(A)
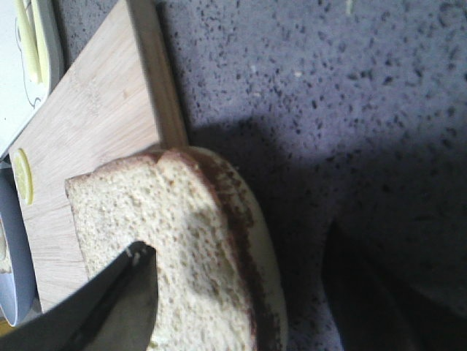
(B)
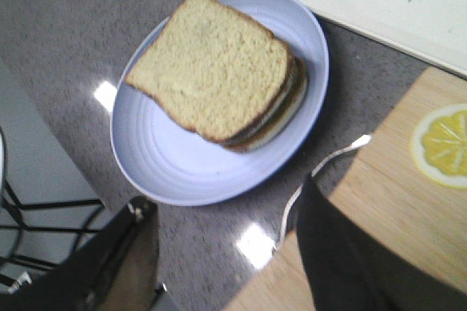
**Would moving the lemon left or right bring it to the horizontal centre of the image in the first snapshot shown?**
right

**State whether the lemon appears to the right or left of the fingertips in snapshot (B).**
right

